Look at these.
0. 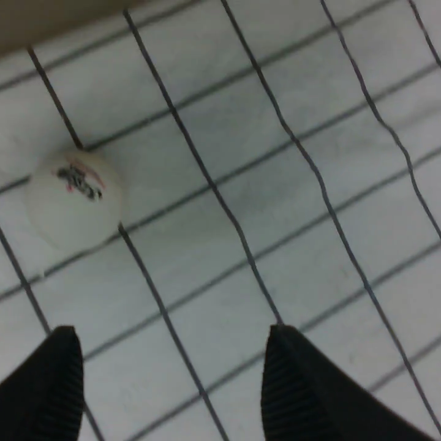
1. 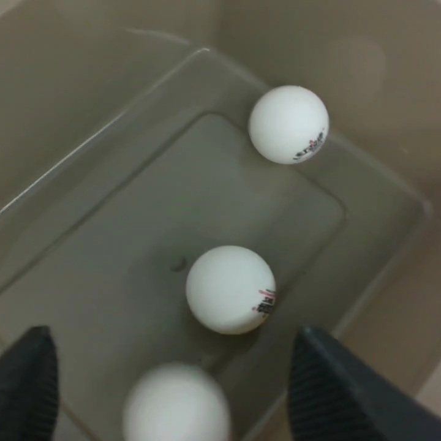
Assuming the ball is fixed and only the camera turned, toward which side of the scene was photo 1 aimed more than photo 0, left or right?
left
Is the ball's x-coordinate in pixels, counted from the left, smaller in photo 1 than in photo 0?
no
